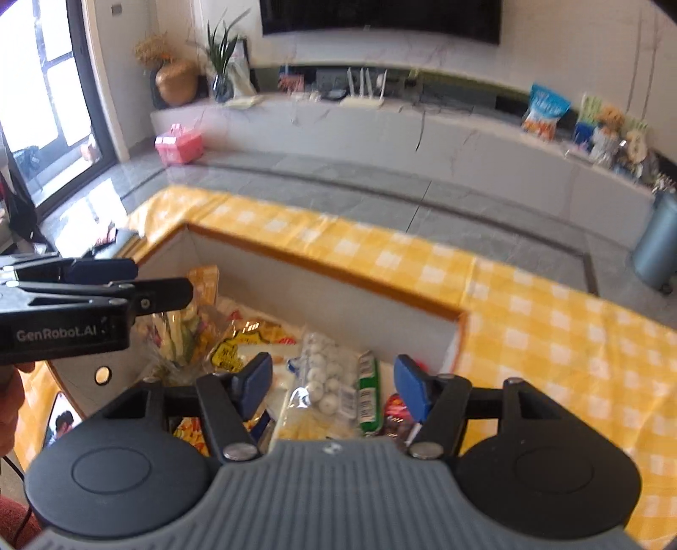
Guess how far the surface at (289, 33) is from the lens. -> 1244 mm.
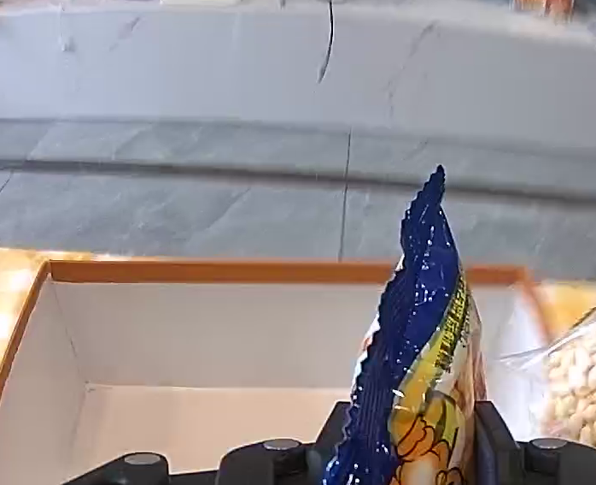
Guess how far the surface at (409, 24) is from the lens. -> 1351 mm.
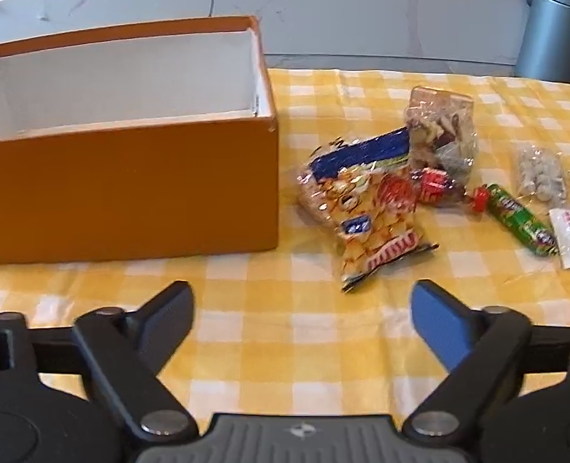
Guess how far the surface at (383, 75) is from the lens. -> 575 mm.
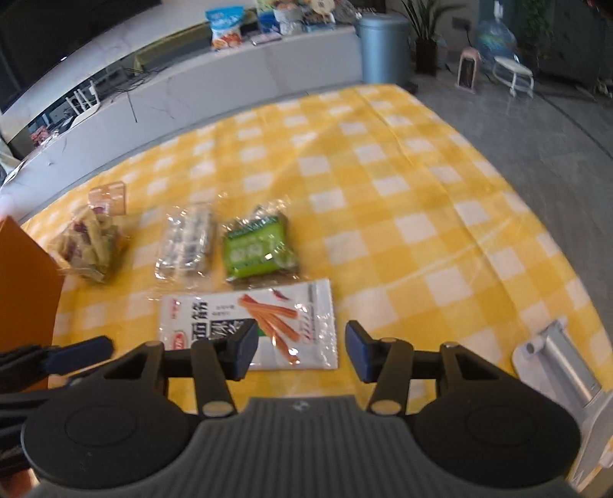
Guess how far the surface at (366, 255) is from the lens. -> 223 mm.
